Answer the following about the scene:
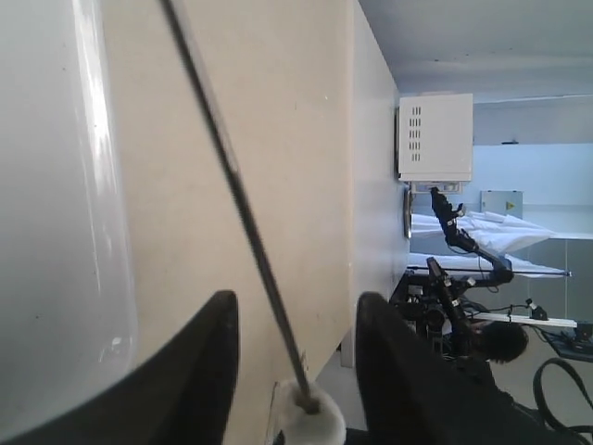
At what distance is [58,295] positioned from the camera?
0.223 metres

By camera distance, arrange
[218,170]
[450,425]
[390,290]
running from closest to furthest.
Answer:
[450,425], [218,170], [390,290]

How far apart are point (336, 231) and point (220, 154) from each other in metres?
0.433

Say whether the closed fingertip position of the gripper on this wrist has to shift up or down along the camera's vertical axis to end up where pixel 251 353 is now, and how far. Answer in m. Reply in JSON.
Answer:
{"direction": "down", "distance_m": 0.115}

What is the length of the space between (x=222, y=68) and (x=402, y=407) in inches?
14.38

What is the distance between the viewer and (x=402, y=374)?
0.260 feet

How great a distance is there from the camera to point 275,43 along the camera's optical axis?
1.725 feet

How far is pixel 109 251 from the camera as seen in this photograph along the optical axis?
0.254m

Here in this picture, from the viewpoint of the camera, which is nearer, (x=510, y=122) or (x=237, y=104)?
(x=237, y=104)

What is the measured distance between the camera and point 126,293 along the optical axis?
0.266 meters

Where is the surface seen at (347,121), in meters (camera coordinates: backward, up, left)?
(-0.894, 0.156, -0.103)

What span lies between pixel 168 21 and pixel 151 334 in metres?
0.213

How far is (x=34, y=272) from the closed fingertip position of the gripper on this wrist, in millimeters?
150

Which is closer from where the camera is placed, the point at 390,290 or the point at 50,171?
the point at 50,171

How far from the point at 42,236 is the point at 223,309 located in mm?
151

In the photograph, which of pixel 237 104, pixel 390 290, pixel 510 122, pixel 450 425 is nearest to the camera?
pixel 450 425

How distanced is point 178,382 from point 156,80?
10.52 inches

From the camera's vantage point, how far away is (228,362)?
0.104m

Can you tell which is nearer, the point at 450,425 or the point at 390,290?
the point at 450,425

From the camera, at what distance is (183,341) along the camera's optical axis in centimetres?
8.9

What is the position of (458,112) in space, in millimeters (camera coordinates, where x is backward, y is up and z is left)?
(-1517, 294, -539)

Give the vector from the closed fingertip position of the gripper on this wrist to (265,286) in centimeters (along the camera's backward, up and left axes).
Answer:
(-36.1, -5.7, 3.3)

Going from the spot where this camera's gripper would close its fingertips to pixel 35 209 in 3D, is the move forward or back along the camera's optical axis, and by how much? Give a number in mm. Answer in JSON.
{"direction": "forward", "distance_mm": 91}

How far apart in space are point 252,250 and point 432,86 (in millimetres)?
1671

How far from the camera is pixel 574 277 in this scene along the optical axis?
4.246m

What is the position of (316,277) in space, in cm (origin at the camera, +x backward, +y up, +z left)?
(-66.8, -11.2, -3.1)

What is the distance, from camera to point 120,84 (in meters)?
0.273
